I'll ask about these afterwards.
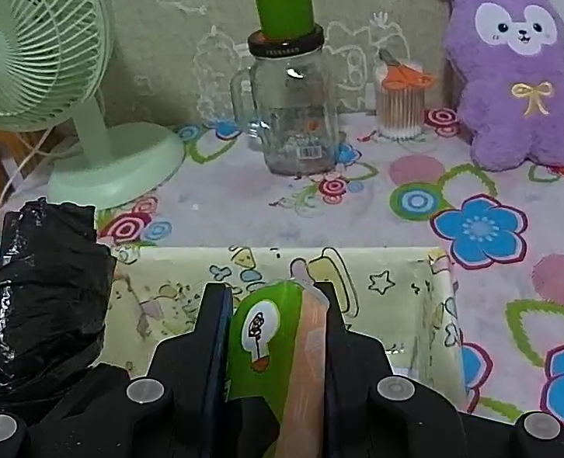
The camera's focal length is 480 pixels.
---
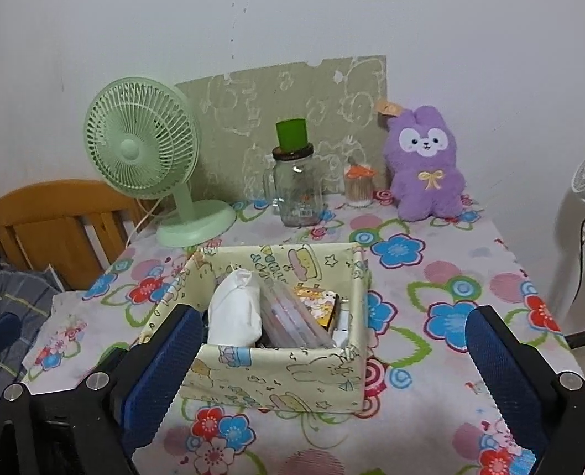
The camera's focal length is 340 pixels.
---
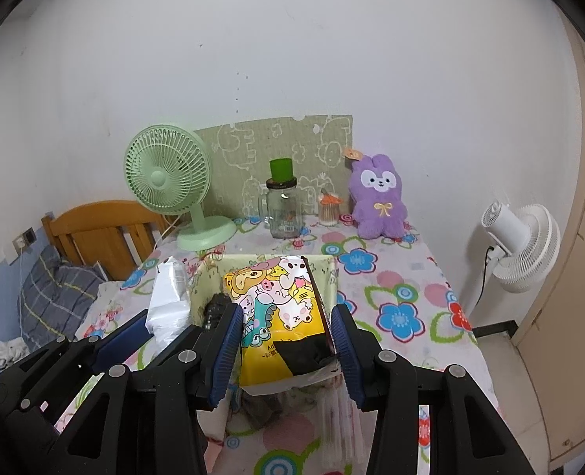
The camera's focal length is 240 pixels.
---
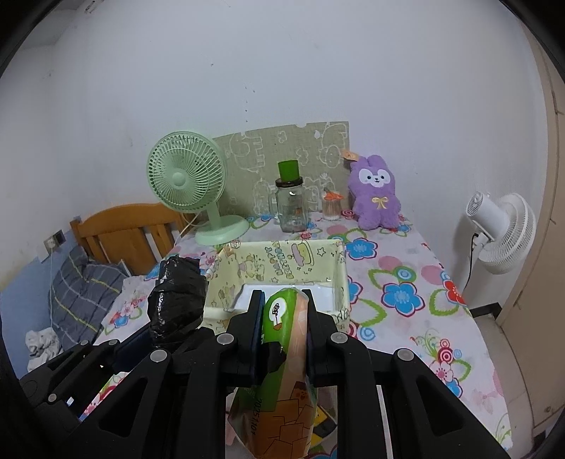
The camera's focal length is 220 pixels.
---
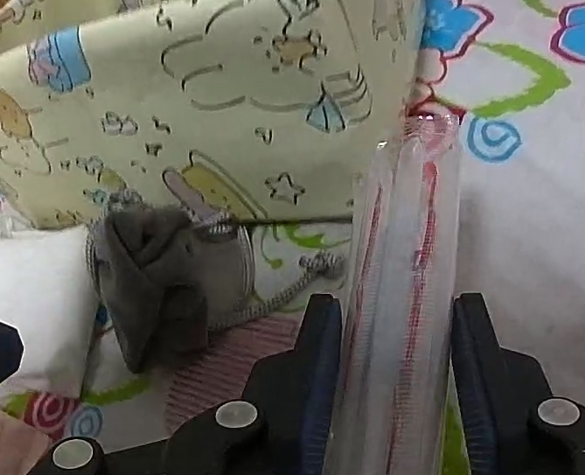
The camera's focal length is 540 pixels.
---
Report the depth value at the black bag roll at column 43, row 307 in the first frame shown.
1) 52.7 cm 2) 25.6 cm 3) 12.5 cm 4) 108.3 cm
3
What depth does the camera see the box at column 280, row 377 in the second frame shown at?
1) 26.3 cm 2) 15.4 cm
1
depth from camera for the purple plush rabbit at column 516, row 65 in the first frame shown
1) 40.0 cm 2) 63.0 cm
1
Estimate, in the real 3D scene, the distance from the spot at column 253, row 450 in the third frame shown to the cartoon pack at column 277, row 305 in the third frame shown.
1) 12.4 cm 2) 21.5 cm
2
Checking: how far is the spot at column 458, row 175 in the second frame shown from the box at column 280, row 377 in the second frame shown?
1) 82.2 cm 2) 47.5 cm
2
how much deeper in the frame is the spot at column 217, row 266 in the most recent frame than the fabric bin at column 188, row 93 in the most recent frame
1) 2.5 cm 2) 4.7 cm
1
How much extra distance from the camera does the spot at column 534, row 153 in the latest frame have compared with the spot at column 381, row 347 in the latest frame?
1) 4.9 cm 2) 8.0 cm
2
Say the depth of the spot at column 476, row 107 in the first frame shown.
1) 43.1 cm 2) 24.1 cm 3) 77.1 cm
1
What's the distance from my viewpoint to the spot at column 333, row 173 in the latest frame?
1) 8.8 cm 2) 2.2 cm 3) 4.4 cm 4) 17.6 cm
4
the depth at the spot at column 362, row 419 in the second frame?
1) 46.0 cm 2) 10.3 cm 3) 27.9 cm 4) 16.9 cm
3
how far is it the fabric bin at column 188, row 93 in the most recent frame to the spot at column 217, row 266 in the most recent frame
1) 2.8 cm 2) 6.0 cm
2
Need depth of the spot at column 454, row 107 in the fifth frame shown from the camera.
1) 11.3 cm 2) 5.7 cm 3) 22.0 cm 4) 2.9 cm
3
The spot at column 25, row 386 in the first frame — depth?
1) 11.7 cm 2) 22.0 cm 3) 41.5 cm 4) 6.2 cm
1
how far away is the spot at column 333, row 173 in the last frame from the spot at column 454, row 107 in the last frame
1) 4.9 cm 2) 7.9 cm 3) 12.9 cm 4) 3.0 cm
2
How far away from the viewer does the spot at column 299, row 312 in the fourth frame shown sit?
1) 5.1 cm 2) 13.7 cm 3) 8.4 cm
3
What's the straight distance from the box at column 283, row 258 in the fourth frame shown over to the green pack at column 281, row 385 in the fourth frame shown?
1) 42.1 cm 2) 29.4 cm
2
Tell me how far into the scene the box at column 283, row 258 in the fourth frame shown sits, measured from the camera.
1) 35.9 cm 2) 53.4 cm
1
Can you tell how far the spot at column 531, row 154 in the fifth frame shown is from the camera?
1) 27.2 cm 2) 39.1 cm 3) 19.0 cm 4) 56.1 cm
3
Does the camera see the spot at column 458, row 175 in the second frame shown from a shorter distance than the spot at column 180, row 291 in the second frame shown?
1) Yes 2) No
2
